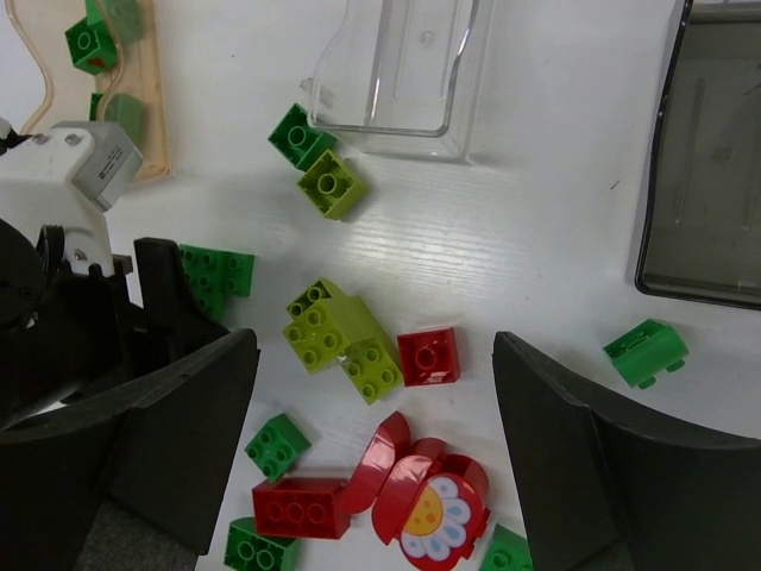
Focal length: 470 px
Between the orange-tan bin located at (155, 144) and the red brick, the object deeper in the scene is the orange-tan bin.
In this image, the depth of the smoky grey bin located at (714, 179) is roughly 24.6 cm.
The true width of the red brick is 3.4 cm.
